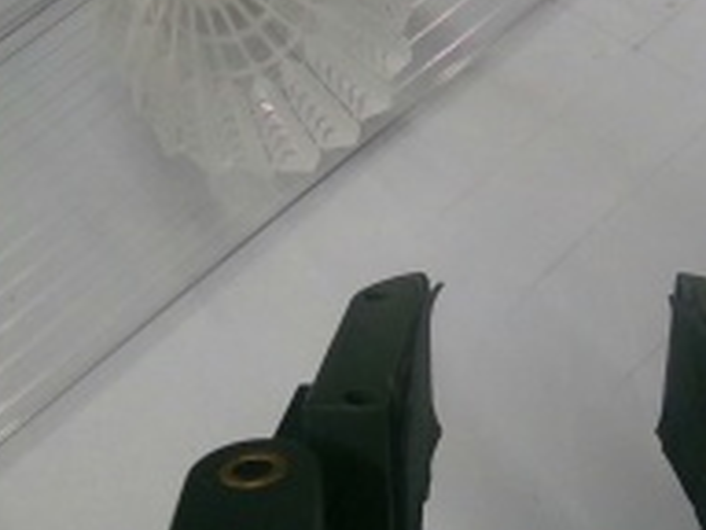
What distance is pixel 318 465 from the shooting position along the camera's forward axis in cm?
7.3

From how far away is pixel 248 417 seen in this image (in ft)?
0.590

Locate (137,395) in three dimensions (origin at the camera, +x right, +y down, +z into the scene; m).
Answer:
(-0.048, 0.030, 0.193)

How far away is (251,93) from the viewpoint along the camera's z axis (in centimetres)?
23.2

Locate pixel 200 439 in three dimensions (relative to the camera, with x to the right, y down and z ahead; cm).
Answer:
(-3.3, 3.9, 18.1)

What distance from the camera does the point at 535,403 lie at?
158 mm

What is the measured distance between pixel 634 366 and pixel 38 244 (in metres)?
0.159

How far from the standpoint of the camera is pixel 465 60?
215mm

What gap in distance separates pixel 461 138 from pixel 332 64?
47 mm

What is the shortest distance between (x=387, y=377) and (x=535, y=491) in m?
0.082

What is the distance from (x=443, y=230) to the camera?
189 mm

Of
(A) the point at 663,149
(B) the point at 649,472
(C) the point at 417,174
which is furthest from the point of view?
(C) the point at 417,174

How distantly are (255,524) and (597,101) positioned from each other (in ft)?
0.518

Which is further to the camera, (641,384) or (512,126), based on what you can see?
(512,126)

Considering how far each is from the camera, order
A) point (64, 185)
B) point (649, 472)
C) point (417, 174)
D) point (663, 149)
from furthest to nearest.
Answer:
point (64, 185) > point (417, 174) > point (663, 149) > point (649, 472)

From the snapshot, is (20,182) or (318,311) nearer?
(318,311)

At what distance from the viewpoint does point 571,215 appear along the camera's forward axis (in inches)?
7.05

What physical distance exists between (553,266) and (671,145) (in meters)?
0.042

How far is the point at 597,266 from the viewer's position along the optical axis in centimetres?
17.0

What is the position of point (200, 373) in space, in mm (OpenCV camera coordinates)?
(-34, 25, 191)

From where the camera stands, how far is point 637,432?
0.148 metres

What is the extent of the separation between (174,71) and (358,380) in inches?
7.40

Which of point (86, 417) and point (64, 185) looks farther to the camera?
point (64, 185)
